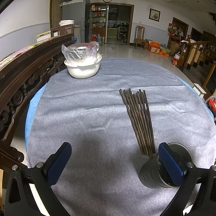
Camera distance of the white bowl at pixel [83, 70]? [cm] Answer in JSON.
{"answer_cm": 44.1}
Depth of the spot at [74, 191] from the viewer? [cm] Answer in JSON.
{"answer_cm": 16.4}
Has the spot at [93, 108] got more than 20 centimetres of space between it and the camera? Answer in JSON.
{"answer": true}
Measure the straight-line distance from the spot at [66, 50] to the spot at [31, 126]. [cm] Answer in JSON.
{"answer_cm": 35.8}
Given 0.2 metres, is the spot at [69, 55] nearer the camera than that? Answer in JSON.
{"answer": false}
